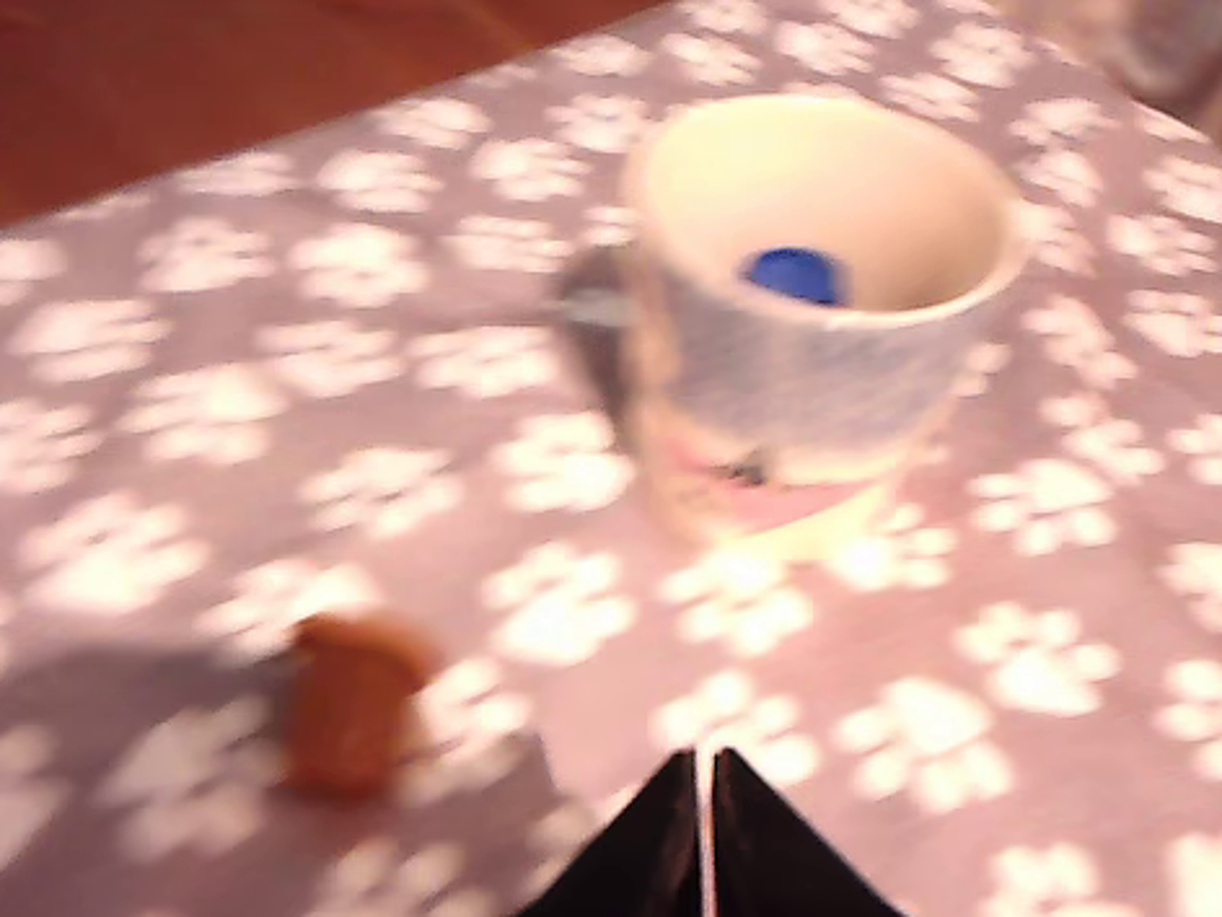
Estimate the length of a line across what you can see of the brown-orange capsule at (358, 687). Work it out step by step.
Real size ≈ 3.6 cm
Edges: (334, 802), (374, 614)
Size in the image = sqrt((374 - 334)^2 + (802 - 614)^2) = 192 px
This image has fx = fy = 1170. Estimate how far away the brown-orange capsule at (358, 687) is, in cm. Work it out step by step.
Depth = focal length * real size / size in the image = 1170 * 3.6 / 192 = 21.9 cm
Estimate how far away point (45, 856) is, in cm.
21.4
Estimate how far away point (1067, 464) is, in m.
0.307
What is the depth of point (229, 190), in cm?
34.9
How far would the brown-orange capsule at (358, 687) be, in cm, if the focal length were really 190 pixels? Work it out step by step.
Depth = focal length * real size / size in the image = 190 * 3.6 / 192 = 3.6 cm
